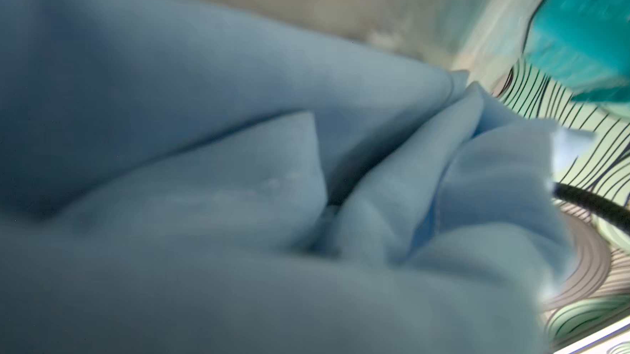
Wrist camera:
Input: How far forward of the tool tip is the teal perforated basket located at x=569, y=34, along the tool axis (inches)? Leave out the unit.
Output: 7.4
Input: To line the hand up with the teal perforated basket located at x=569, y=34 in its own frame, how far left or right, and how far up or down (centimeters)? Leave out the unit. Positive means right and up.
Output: 26.6, 9.2
